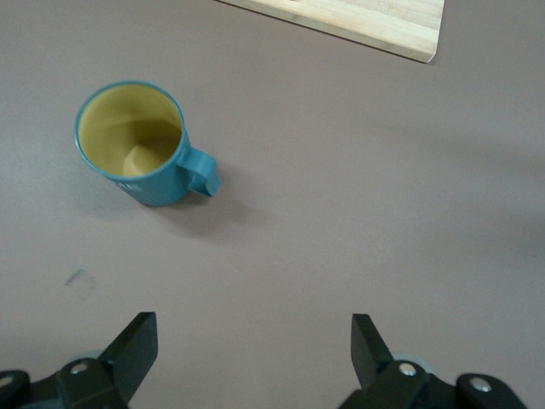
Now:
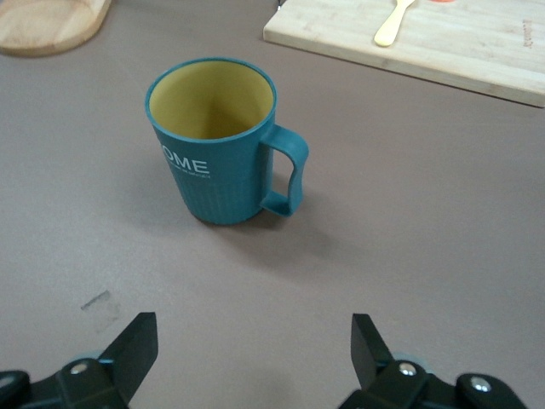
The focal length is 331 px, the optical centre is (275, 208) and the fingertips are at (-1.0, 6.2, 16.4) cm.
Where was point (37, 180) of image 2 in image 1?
out of view
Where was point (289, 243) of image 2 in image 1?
[214, 215]
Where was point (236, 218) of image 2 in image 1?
[170, 201]
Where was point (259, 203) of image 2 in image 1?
[186, 187]
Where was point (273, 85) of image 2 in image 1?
[178, 104]
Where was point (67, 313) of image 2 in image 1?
[54, 288]
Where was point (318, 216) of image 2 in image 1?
[237, 187]
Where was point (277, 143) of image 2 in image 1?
[189, 165]
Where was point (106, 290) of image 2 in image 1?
[80, 267]
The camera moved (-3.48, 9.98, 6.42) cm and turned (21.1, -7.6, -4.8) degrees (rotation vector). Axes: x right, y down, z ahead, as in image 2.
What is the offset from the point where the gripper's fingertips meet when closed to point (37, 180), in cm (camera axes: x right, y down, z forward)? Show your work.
In image 1: out of view, so can't triangulate
Depth ≈ 29.0 cm
Right of the camera ≈ -21.1 cm
Down from the camera ≈ -2.5 cm
From the fingertips = (right, down, depth) - fingertips = (-21.1, -2.5, 29.0) - (-1.0, 6.2, 16.4) = (-20.1, -8.7, 12.6) cm
Between the fingers? no
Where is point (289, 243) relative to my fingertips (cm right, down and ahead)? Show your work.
In image 1: (214, 215)
Lens distortion: small
With the camera's turn undone = (214, 215) rotated by (-21.1, 7.6, 4.8) degrees = (250, 339)
Disparity in y = 339 - 243 = 96 px
Pixels from centre = 339 - 208 = 131 px
Depth = (focal length · move down - pixels from centre · move ahead) / disparity = (331 · 9.98 - 131 · 6.42) / 96 = (3303.38 - 841.02) / 96 = 2462.36 / 96 = 25.6 cm
Right of the camera = (x - centre x) · depth / focal length = (289 - 275) · 25.6 / 331 = 1.1 cm
Down from the camera = (y - centre y) · depth / focal length = (243 - 208) · 25.6 / 331 = 2.7 cm
From the fingertips = (right, down, depth) - fingertips = (1.1, 2.7, 25.6) - (-1.0, 6.2, 16.4) = (2.1, -3.5, 9.2) cm
Between the fingers? no
